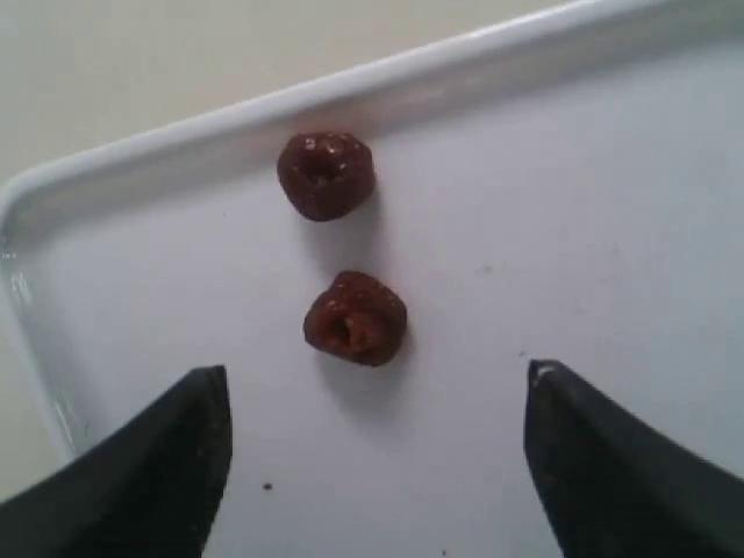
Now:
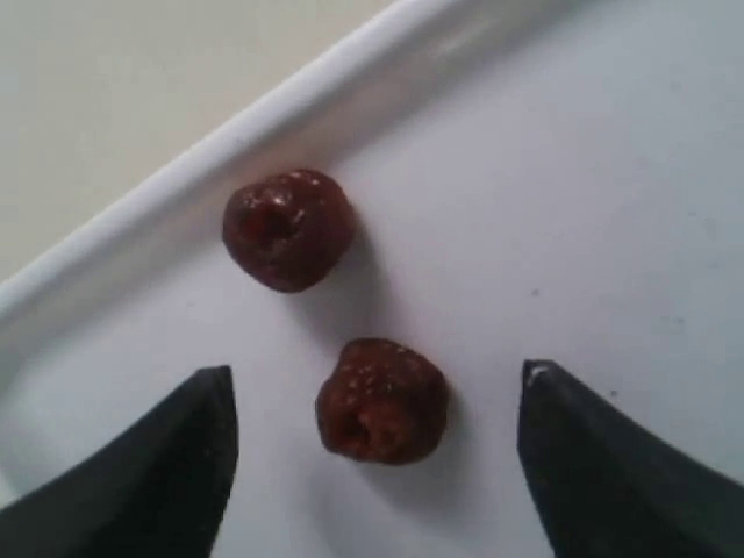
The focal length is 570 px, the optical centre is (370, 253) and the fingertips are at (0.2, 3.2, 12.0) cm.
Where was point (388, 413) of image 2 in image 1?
[368, 322]
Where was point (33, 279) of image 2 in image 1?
[110, 156]
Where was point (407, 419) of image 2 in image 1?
[379, 329]
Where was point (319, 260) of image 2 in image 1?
[346, 202]
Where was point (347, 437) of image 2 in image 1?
[330, 334]
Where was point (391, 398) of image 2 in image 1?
[371, 312]
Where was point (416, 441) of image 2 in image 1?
[381, 347]
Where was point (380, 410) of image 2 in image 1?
[362, 318]
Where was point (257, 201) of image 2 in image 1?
[316, 146]
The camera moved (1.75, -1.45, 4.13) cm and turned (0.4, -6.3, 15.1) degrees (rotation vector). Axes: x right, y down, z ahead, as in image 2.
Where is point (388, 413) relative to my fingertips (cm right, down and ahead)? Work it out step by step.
Same point in image 1: (368, 322)
Lens distortion: small
With the camera's turn undone = (368, 322) rotated by (-0.4, 6.3, -15.1) degrees = (449, 316)
Disparity in y = 316 − 413 = -97 px
Pixels from centre = 316 − 253 = 63 px
Depth = (focal length × move down − pixels from centre × move ahead) ÷ disparity = (570 × (-1.45) − 63 × 4.13) ÷ (-97) = (-826.5 − 260.19) ÷ (-97) = -1086.69 ÷ (-97) = 11.2 cm
Right of the camera = (x − centre x) × depth ÷ focal length = (388 − 370) × 11.2 ÷ 570 = 0.4 cm
Down from the camera = (y − centre y) × depth ÷ focal length = (413 − 253) × 11.2 ÷ 570 = 3.1 cm
Offset = (right, down, depth) − fingertips = (0.4, 3.1, 11.2) − (0.2, 3.2, 12.0) = (0.2, -0.1, -0.8) cm
Between the fingers? yes
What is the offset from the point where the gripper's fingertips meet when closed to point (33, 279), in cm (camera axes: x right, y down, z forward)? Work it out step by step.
Same point in image 1: (110, 156)
Lens distortion: small
With the camera's turn undone = (110, 156) rotated by (-0.4, 6.3, -15.1) degrees = (167, 224)
Disparity in x = 167 − 33 = 134 px
Pixels from centre = 167 − 370 = -203 px
Depth = (focal length × move right − pixels from centre × move ahead) ÷ disparity = (570 × 1.75 − (-203) × 4.13) ÷ 134 = (997.5 − (-838.39)) ÷ 134 = 1835.89 ÷ 134 = 13.7 cm
Right of the camera = (x − centre x) × depth ÷ focal length = (33 − 370) × 13.7 ÷ 570 = -8.1 cm
Down from the camera = (y − centre y) × depth ÷ focal length = (279 − 253) × 13.7 ÷ 570 = 0.6 cm
Offset = (right, down, depth) − fingertips = (-8.1, 0.6, 13.7) − (0.2, 3.2, 12.0) = (-8.3, -2.6, 1.7) cm
Between the fingers? no
